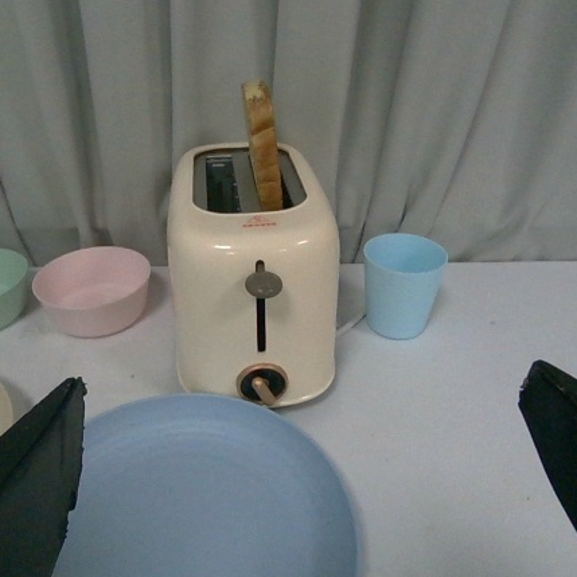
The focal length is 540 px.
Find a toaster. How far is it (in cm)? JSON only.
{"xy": [254, 273], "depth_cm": 35.3}
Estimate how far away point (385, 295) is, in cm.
49.3
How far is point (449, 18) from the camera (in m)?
0.454
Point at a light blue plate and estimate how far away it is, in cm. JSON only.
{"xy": [201, 486], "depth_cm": 37.1}
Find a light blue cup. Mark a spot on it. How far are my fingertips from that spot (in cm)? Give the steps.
Where the fingertips would meet: at (280, 381), depth ~ 10.0 cm
Light blue cup: at (413, 275), depth ~ 46.7 cm
Forward = object depth - fingertip depth = 46.7 - 10.0 = 36.7 cm
Right of the fingertips ~ 14.5 cm
Down from the fingertips ~ -1.0 cm
Total distance = sqrt(forward**2 + right**2 + down**2) = sqrt(36.7**2 + 14.5**2 + (-1.0)**2) = 39.5 cm
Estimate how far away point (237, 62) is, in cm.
48.6
